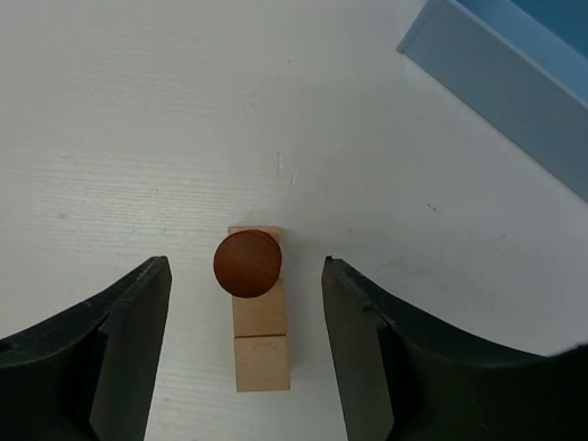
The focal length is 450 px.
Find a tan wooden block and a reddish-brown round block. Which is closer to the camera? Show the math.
Tan wooden block: pixel (261, 356), depth ≈ 24.4 cm
Reddish-brown round block: pixel (249, 258), depth ≈ 19.2 cm
Comparison: 19.2 < 24.4
Closer: reddish-brown round block
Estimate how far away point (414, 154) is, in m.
0.278
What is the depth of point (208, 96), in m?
0.286
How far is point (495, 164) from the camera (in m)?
0.276
